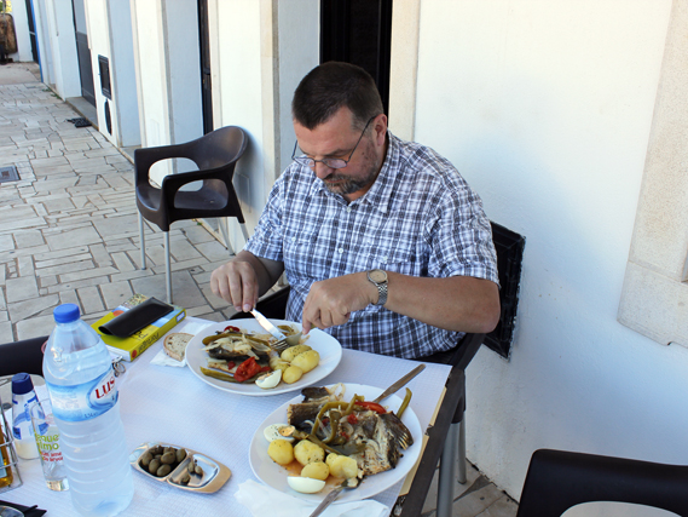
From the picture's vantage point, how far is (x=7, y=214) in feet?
16.6

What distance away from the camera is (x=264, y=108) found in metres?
3.52

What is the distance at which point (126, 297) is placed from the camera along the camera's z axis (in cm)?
365

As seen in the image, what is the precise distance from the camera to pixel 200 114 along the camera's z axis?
5.23 meters

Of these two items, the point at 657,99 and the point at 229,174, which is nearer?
the point at 657,99

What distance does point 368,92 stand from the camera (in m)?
1.65

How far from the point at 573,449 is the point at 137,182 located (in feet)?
10.3

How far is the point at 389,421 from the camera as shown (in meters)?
1.10

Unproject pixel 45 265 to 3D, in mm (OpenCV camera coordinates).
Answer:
(-2135, 52, 4101)

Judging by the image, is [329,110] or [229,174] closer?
[329,110]

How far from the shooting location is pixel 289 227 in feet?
6.28

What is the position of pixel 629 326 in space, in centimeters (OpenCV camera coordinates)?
(78, 19, 159)

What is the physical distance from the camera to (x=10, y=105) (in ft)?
32.6

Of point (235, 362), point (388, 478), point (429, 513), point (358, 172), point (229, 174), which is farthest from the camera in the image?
point (229, 174)

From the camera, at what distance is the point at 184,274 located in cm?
404

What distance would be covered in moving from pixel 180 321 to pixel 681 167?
134 centimetres

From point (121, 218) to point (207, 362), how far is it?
4.04 metres

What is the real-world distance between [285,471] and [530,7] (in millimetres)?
1470

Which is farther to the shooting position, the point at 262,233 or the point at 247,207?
the point at 247,207

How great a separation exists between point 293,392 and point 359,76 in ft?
2.96

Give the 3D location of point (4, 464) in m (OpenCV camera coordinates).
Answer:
(-0.62, 0.37, 1.04)

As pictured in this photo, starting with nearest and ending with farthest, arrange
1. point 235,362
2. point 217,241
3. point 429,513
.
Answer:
1. point 235,362
2. point 429,513
3. point 217,241

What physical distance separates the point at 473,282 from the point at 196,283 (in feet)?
8.92
